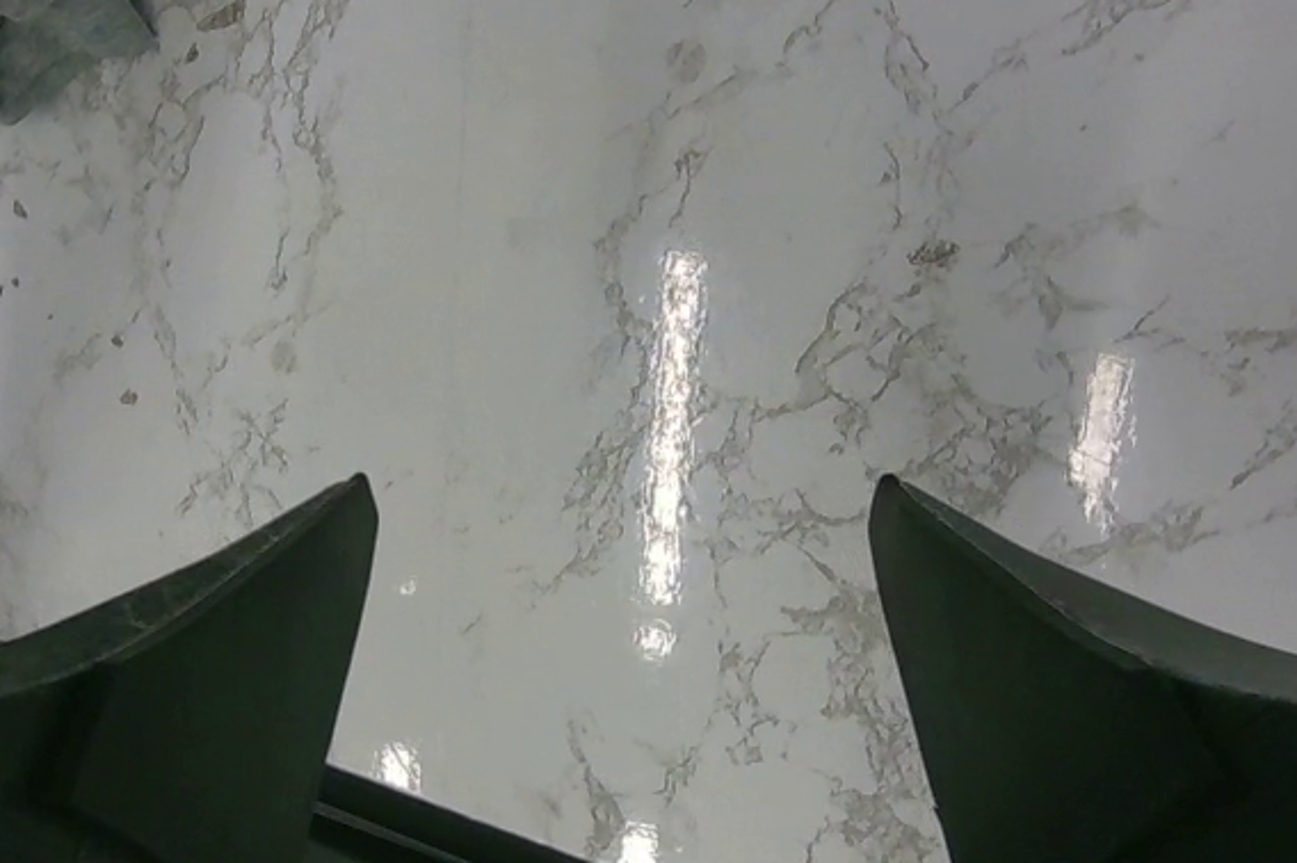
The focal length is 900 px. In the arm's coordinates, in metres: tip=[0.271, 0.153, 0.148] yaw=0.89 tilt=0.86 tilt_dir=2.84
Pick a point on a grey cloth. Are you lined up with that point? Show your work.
Grey cloth: at (12, 5)
Where the gripper would land if it went straight down: (800, 410)
Offset right in the picture ≈ -0.274 m
Offset up in the picture ≈ 0.142 m
Picture right, in the arm's axes = (cos(yaw), sin(yaw)) = (cos(0.89), sin(0.89)) = (0.629, 0.777)
Picture up, in the arm's axes = (-sin(yaw), cos(yaw)) = (-0.777, 0.629)
Move = offset right × picture right + offset up × picture up = -0.274 × (0.629, 0.777) + 0.142 × (-0.777, 0.629) = (-0.283, -0.124) m
Goal = tip + move = (0.271, 0.153) + (-0.283, -0.124) = (-0.012, 0.029) m
Distance to move = √((-0.283)² + (-0.124)²) = 0.309 m
Lined up (within 0.02 m)? 0.309 ≥ 0.02, so no
